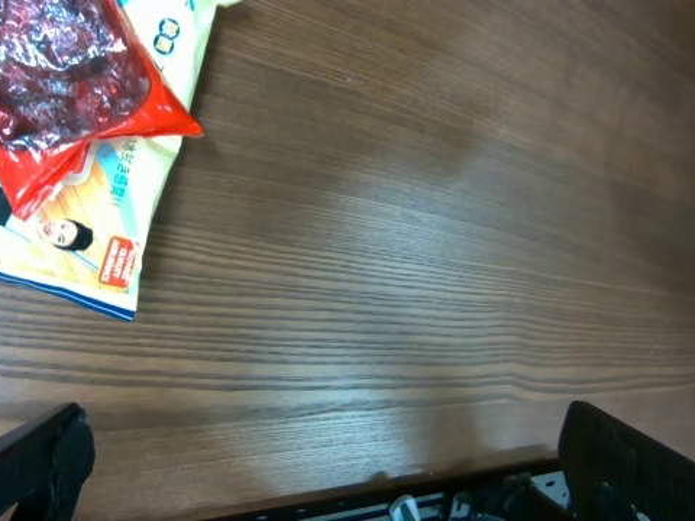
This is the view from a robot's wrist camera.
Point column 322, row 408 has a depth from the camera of 15.7 in.
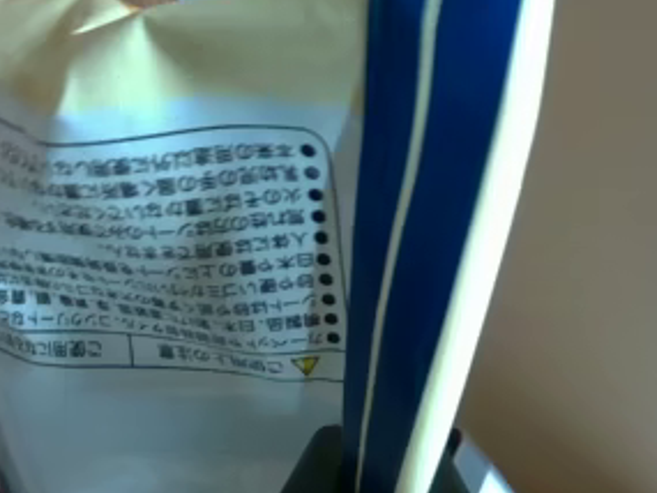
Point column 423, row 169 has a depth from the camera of 3.1 in.
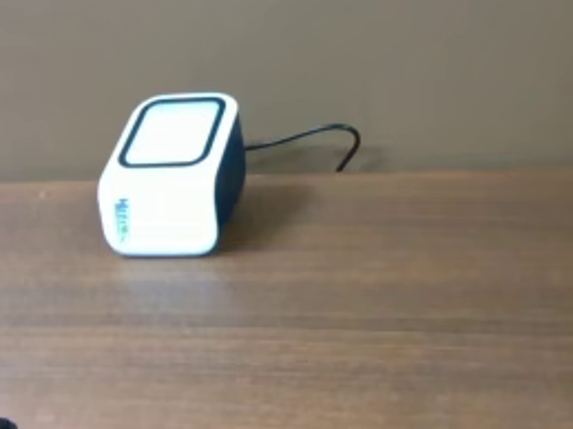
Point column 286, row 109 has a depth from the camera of 25.0 in.
